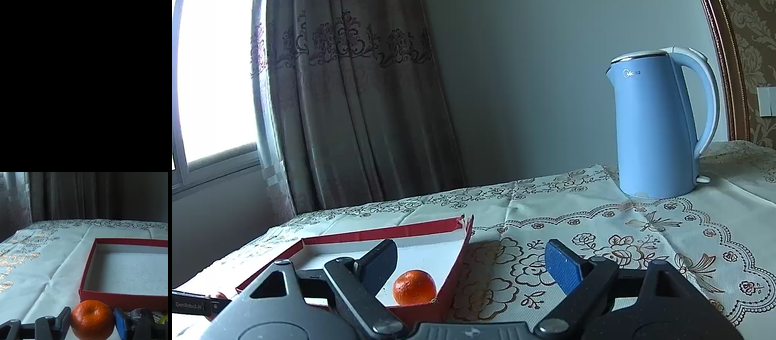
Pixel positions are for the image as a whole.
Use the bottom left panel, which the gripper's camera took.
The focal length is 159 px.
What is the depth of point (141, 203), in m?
1.18
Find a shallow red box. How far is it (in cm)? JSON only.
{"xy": [140, 302], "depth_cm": 20.4}
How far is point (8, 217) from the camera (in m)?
0.73
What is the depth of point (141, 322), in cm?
9.5
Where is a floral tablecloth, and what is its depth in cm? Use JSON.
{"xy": [47, 264], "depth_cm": 33.9}
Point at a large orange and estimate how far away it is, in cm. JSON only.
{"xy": [92, 321], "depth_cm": 12.0}
